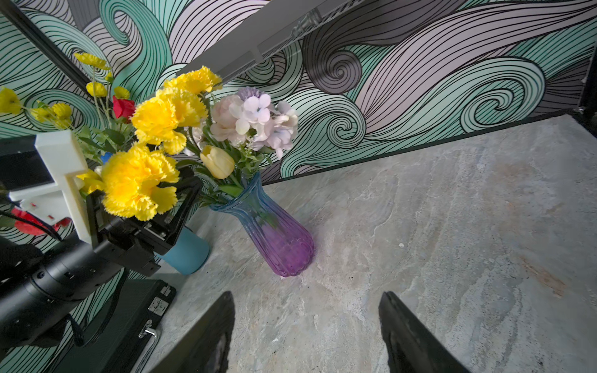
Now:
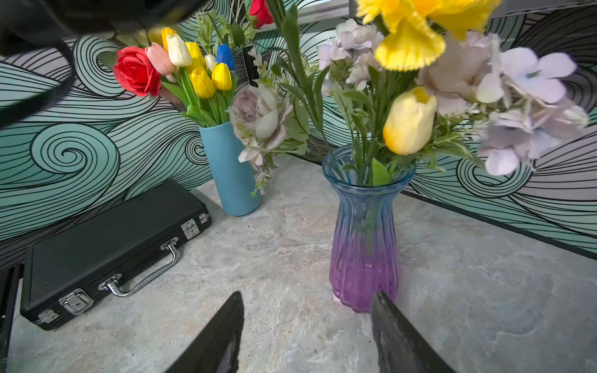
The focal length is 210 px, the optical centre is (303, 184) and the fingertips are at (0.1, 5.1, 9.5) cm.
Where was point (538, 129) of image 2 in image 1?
[275, 132]
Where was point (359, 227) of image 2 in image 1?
[255, 223]
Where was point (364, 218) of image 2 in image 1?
[257, 215]
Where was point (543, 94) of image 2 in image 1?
[263, 118]
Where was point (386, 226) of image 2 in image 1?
[275, 210]
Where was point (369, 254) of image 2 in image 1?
[286, 233]
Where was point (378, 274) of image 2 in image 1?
[300, 241]
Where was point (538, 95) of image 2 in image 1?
[261, 120]
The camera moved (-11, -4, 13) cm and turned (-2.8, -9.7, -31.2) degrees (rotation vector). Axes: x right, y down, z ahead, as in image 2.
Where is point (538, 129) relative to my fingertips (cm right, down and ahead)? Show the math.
Same point in image 1: (275, 132)
Lens distortion: small
Without the rotation = (275, 132) rotated by (2.8, 9.7, 31.2) degrees = (343, 124)
Disparity in x = 343 - 538 = -195 px
Pixels from centre = 343 - 303 = 40 px
Depth = (focal length * move right - pixels from centre * move ahead) / disparity = (210 * (-11) - 40 * 13) / (-195) = (-2310 - 520) / (-195) = -2830 / (-195) = 14.5 cm
Right of the camera: about 16.3 cm
Down from the camera: about -3.6 cm
From the fingertips = (right, down, depth) - fingertips = (16.3, -3.6, 14.5) - (0.1, 5.1, 9.5) = (16.2, -8.7, 5.0) cm
Between the fingers? no
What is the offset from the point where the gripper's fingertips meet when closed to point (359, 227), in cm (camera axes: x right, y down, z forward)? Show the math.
Same point in image 1: (255, 223)
Lens distortion: small
Without the rotation = (255, 223) rotated by (2.8, 9.7, 31.2) degrees = (280, 192)
Disparity in x = 280 - 359 = -79 px
Pixels from centre = 280 - 303 = -23 px
Depth = (focal length * move right - pixels from centre * move ahead) / disparity = (210 * (-11) - (-23) * 13) / (-79) = (-2310 - (-299)) / (-79) = -2011 / (-79) = 25.5 cm
Right of the camera: about 6.8 cm
Down from the camera: about 4.8 cm
From the fingertips = (right, down, depth) - fingertips = (6.8, 4.8, 25.5) - (0.1, 5.1, 9.5) = (6.7, -0.3, 16.0) cm
Between the fingers? no
